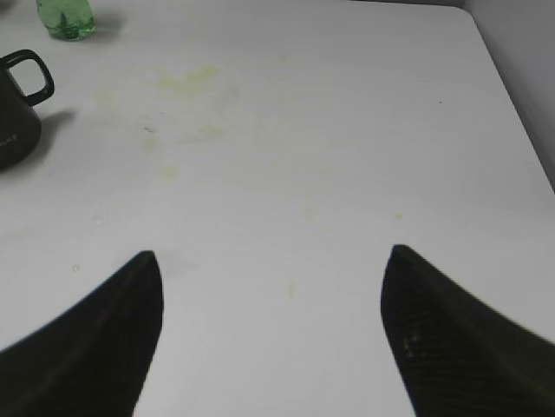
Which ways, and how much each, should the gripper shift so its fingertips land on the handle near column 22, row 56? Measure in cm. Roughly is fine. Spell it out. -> left twenty-two centimetres, then up three centimetres, then forward thirty-one centimetres
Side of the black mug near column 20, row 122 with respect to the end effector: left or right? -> left
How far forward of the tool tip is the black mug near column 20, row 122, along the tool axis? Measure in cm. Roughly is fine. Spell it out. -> twenty-nine centimetres
